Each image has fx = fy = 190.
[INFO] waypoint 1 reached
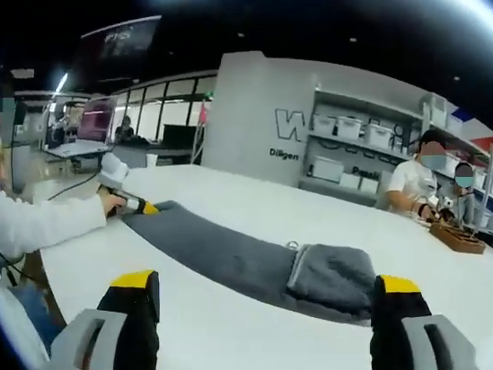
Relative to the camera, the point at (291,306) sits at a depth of 9 in.
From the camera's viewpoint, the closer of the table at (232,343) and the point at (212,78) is the table at (232,343).
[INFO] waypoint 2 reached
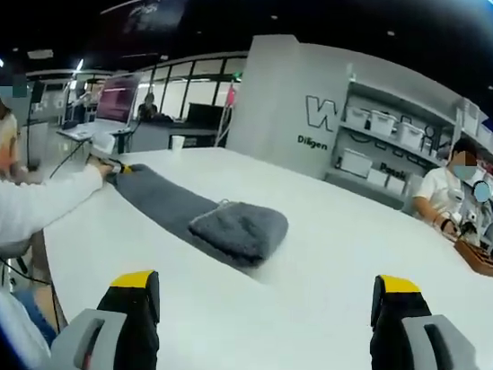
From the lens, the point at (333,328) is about 8 in away.
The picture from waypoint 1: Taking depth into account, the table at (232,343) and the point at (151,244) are 10 in apart.
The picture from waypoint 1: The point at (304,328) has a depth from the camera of 7 in.
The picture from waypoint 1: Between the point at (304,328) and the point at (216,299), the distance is 5 in.
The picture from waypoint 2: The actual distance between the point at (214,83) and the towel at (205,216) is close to 171 in.
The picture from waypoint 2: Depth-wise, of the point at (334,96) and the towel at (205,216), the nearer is the towel at (205,216).
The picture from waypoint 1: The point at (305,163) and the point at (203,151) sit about 67 in from each other.
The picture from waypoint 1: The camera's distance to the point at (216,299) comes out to 9 in.
